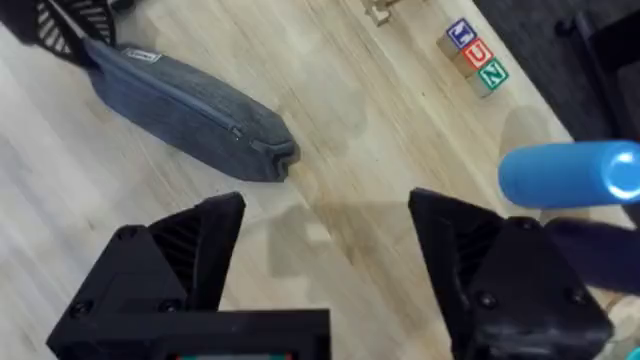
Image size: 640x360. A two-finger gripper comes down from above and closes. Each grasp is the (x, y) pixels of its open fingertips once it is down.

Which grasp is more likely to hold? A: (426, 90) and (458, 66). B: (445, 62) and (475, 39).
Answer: B

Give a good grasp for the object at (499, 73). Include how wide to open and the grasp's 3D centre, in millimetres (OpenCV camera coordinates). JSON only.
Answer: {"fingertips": [[449, 85], [506, 60]], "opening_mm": 81, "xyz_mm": [188, -124, 446]}

